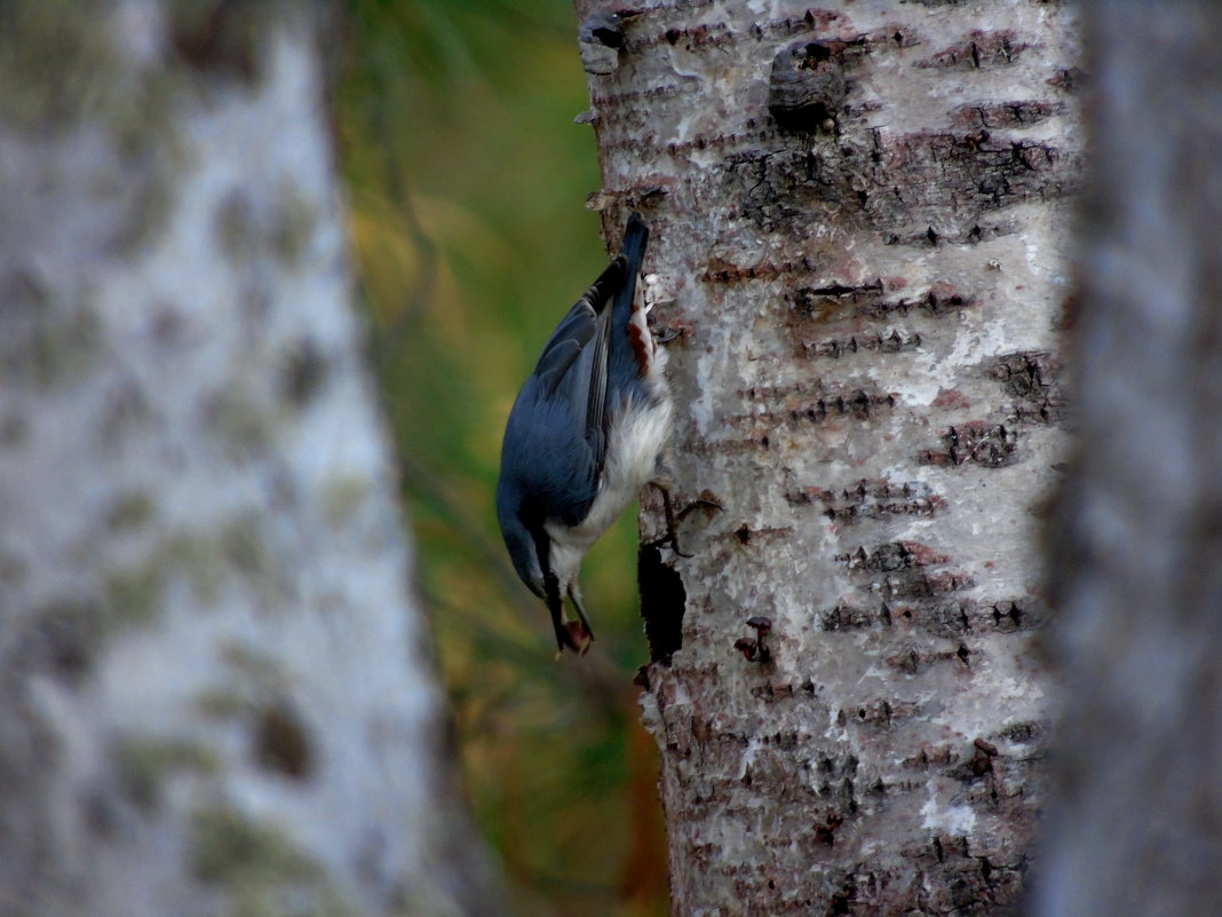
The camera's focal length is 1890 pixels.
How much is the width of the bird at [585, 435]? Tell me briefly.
44mm
